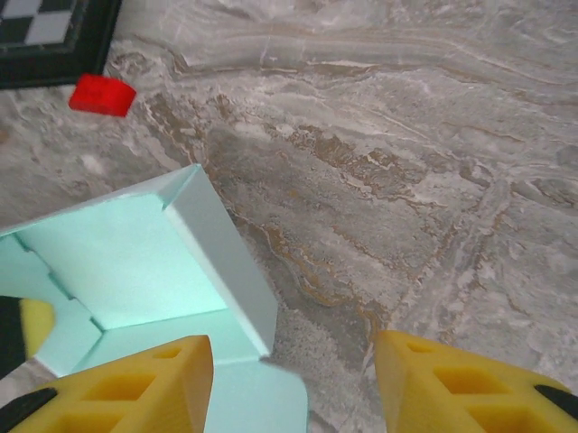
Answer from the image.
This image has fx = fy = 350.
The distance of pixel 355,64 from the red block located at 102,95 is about 25.0 cm.
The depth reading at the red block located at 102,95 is 34.4 cm.
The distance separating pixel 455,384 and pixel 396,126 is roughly 27.3 cm.
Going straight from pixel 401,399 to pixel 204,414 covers 4.8 cm.
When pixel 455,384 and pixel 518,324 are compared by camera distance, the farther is pixel 518,324.
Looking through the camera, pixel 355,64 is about 34.3 cm away.
